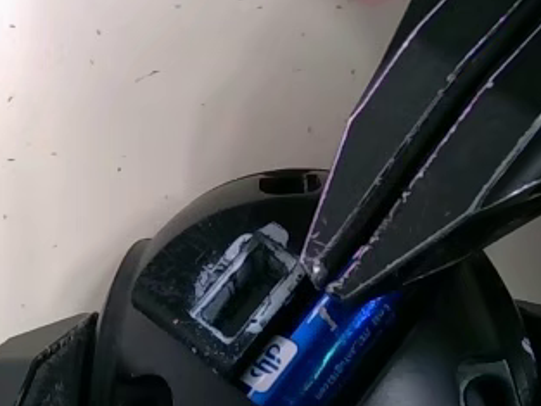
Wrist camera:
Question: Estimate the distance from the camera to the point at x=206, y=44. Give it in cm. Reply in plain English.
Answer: The camera is 12.8 cm from the point at x=206, y=44.

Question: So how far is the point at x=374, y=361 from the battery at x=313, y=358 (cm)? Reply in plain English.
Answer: Estimated: 0.7 cm.

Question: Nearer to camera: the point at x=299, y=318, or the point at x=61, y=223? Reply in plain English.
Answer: The point at x=299, y=318 is closer to the camera.

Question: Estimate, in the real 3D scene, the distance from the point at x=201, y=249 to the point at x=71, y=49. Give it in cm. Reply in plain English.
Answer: They're about 6.1 cm apart.

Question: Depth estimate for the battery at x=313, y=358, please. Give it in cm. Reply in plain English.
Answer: Roughly 7.9 cm from the viewpoint.

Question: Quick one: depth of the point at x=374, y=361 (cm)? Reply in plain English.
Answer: 7.9 cm from the camera.

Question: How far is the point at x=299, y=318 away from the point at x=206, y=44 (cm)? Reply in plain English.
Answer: 6.6 cm or so.

